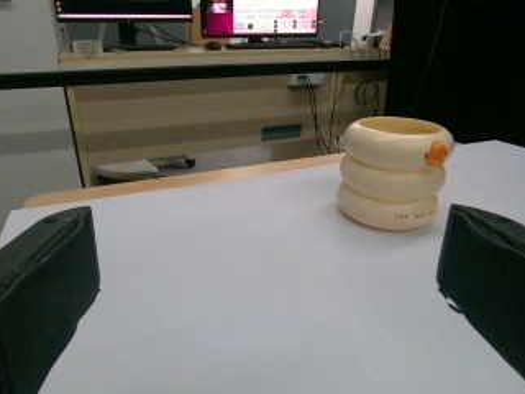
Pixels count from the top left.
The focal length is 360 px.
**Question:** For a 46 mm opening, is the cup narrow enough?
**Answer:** no

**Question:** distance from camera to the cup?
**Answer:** ~336 mm

